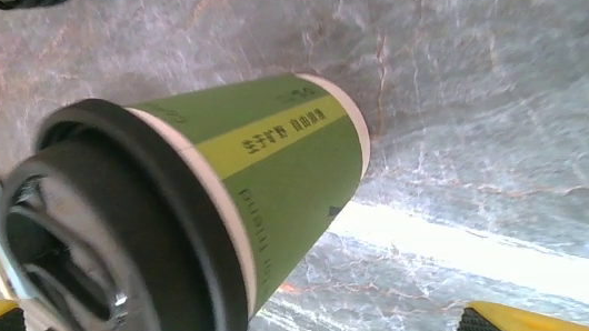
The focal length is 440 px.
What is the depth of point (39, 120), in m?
0.39
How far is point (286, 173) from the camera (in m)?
0.13
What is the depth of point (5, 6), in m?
0.26
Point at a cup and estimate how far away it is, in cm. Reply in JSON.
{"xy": [161, 216], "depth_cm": 10.1}
